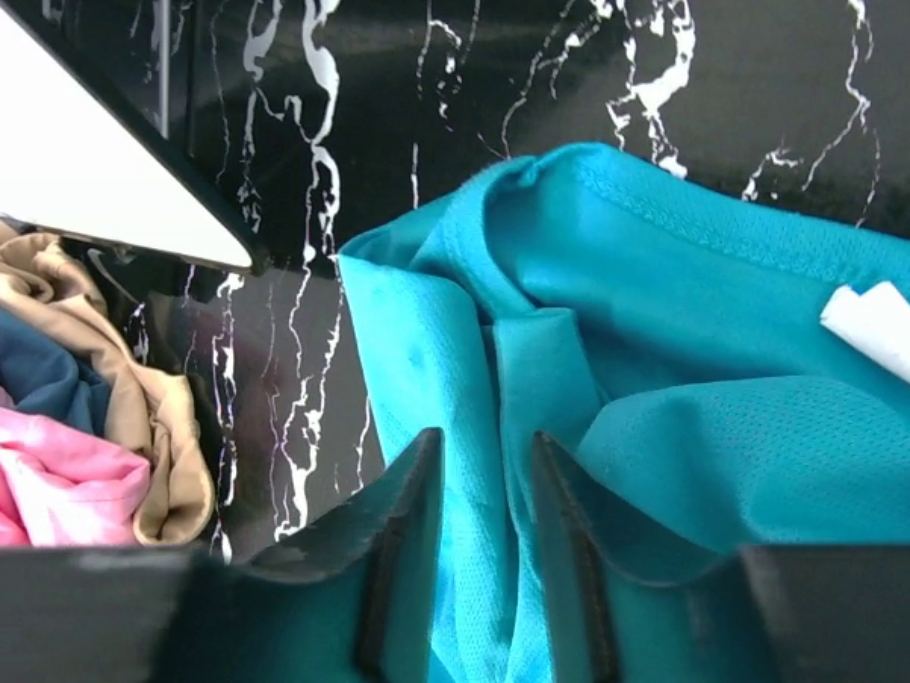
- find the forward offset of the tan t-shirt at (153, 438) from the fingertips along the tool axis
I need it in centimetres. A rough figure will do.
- 9 cm
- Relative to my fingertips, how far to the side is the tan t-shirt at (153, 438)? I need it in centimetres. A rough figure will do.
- left: 18 cm
